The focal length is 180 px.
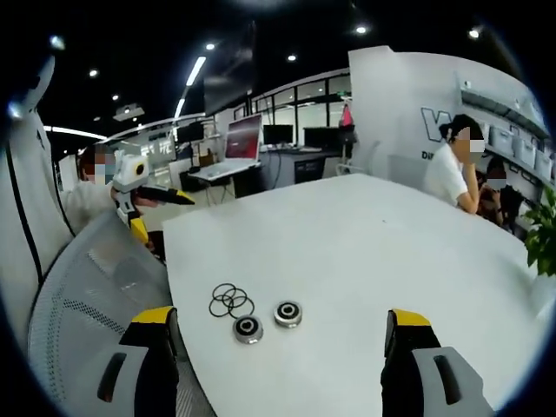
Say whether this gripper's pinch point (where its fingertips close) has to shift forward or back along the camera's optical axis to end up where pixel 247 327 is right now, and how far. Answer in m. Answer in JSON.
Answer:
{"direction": "forward", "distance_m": 0.090}

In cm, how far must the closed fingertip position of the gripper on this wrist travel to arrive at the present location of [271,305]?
16.4

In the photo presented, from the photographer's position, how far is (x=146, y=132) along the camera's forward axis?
376.1 cm

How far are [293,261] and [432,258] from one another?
34.7cm

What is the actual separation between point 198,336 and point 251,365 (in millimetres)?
92

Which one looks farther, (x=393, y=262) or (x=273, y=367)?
(x=393, y=262)

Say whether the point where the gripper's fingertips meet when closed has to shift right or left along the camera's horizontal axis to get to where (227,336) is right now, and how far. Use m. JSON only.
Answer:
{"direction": "left", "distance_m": 0.080}

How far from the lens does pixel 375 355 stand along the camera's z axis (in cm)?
17.1

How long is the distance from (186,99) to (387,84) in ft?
14.878

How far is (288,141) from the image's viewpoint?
281.4 centimetres

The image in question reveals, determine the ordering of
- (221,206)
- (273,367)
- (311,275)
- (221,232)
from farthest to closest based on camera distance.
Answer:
(221,206) → (221,232) → (311,275) → (273,367)

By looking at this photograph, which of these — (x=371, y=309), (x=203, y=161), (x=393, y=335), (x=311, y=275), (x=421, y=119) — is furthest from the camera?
(x=203, y=161)

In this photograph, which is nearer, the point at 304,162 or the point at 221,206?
the point at 221,206

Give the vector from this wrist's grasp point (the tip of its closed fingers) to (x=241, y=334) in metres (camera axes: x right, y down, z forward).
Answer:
(-0.055, 0.087, 0.080)

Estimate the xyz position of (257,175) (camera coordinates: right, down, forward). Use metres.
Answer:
(-0.332, -0.688, 2.630)

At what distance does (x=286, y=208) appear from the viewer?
618mm

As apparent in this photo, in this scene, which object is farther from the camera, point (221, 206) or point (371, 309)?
point (221, 206)

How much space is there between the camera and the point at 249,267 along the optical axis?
0.360m

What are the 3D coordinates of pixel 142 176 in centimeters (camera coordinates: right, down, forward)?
(-27.9, -9.2, 29.0)

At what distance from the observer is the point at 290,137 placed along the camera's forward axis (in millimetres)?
2805

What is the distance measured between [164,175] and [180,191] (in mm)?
5077

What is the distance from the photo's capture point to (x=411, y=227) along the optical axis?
0.468m

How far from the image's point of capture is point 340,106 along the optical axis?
2.841 meters

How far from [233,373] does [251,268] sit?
0.690ft

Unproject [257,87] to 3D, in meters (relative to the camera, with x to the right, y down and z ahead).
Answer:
(-0.080, -0.475, 0.518)

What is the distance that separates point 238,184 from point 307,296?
291.9 centimetres

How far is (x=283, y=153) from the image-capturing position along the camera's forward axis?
7.494ft
